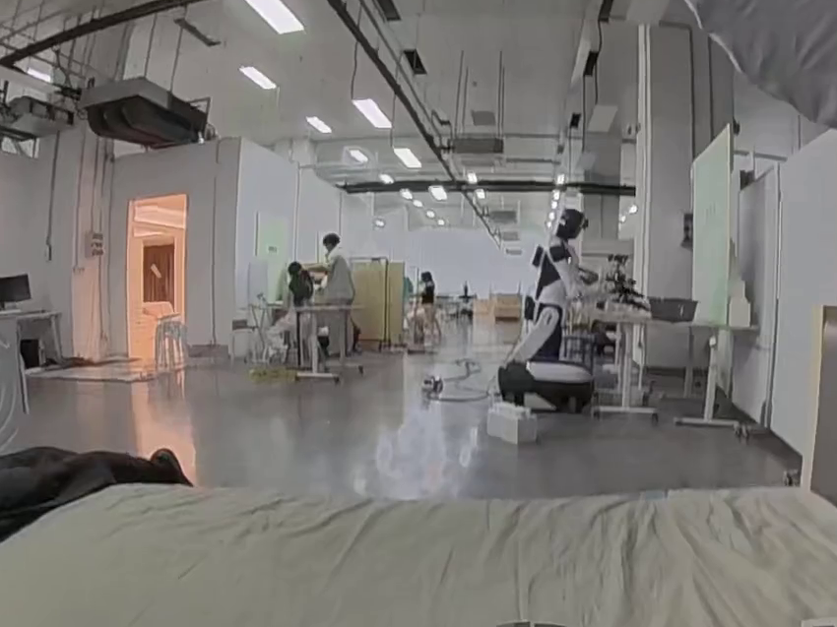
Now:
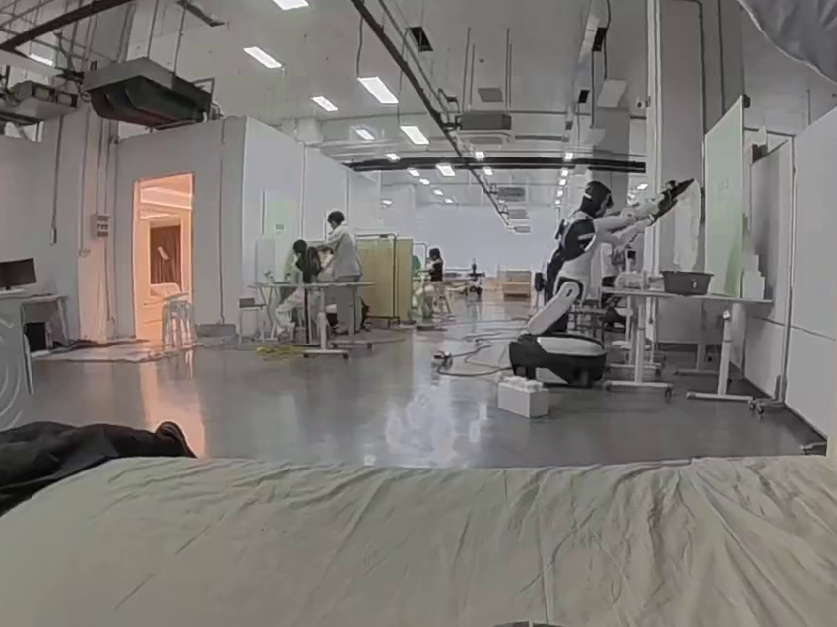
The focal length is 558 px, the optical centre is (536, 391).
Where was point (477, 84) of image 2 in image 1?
[470, 107]
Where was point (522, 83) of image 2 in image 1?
[514, 106]
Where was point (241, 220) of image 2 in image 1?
[235, 241]
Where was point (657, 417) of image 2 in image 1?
[644, 443]
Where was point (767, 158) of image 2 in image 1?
[754, 185]
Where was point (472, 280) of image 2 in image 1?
[463, 302]
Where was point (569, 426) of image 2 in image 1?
[558, 452]
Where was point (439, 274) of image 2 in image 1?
[431, 296]
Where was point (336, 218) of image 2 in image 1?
[331, 240]
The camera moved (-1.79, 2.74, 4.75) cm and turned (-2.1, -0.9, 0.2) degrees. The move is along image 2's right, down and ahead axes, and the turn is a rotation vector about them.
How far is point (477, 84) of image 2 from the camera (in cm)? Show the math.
Match in image 1: (470, 107)
Lens distortion: too large to triangulate
Depth ~ 742.9 cm
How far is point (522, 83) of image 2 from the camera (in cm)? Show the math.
Match in image 1: (514, 106)
Lens distortion: too large to triangulate
Depth ~ 736.5 cm
